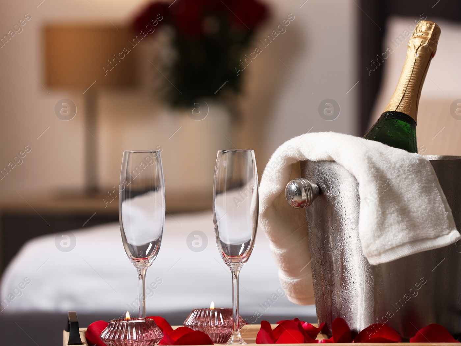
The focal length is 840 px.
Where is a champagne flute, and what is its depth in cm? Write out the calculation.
Position in the image: (236, 218)
Endpoints: (236, 150), (236, 343)
Apparent span = 343 − 150 = 193 px
Actual span ≈ 20.9 cm
Distance from the camera = focal length × actual span ÷ apparent span = 840 × 20.9 ÷ 193 = 91.0 cm
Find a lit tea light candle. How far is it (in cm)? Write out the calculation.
Position in the image: (131, 332)
Endpoints: (100, 333), (162, 331)
Apparent span = √((162 − 100)² + (333 − 331)²) = 62 px
Actual span ≈ 6.4 cm
Distance from the camera = focal length × actual span ÷ apparent span = 840 × 6.4 ÷ 62 = 86.7 cm
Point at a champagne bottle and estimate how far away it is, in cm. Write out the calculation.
Position in the image: (408, 92)
Endpoints: (390, 145), (431, 21)
Apparent span = √((431 − 390)² + (145 − 21)²) = 131 px
Actual span ≈ 15.5 cm
Distance from the camera = focal length × actual span ÷ apparent span = 840 × 15.5 ÷ 131 = 99.4 cm
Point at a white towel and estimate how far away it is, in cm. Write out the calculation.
Position in the image: (383, 204)
Endpoints: (259, 212), (445, 198)
Apparent span = √((445 − 259)² + (212 − 198)²) = 187 px
Actual span ≈ 19.0 cm
Distance from the camera = focal length × actual span ÷ apparent span = 840 × 19.0 ÷ 187 = 85.3 cm
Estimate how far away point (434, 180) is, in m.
0.855
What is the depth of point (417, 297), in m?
0.887
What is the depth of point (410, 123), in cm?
101.6
